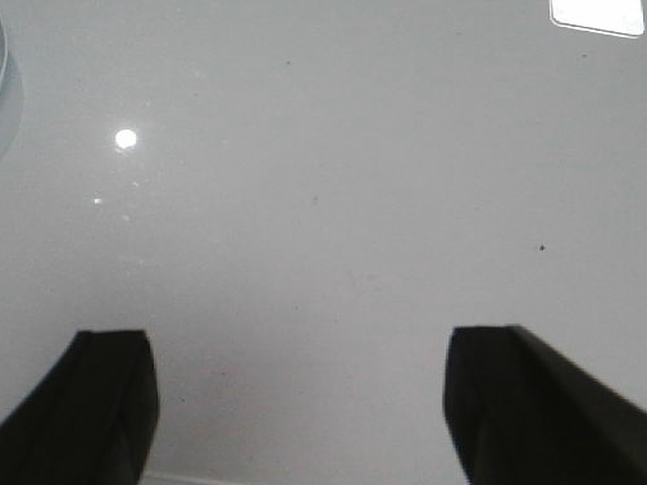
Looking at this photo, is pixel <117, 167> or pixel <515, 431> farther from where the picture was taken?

Pixel <117, 167>.

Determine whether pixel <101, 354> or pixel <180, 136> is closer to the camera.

Pixel <101, 354>.

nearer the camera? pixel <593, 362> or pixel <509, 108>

Pixel <593, 362>.

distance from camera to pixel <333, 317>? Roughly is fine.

38 centimetres.

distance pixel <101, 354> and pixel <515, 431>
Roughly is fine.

6 centimetres.

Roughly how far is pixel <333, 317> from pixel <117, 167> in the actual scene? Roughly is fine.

17 centimetres.

